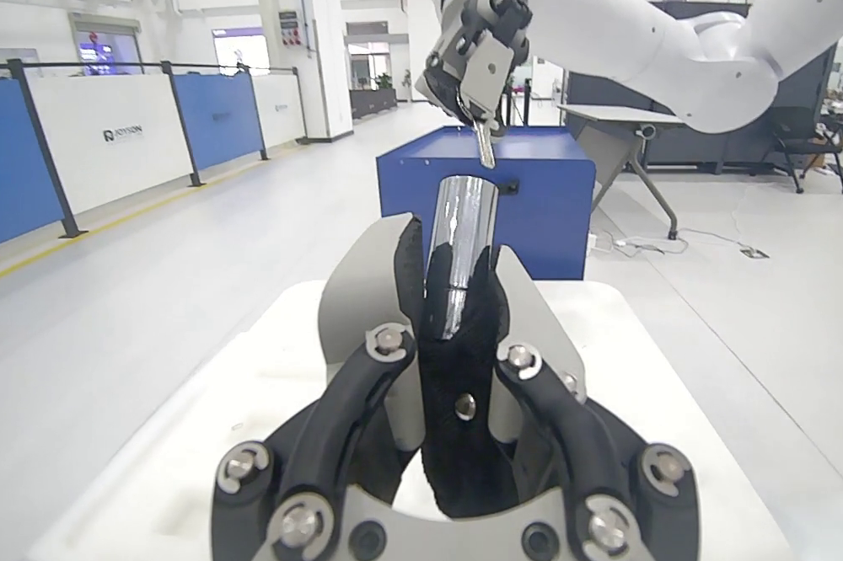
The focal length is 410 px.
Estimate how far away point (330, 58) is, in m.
5.514
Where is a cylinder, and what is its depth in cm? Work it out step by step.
Position in the image: (462, 237)
Opposite edges: (429, 255), (491, 261)
Apparent span = √((491 - 429)² + (261 - 255)²) = 62 px
Real span ≈ 1.9 cm
Distance = focal length · real span / apparent span = 410 · 1.9 / 62 = 12.6 cm
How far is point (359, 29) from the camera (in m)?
6.790
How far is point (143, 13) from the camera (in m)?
5.068
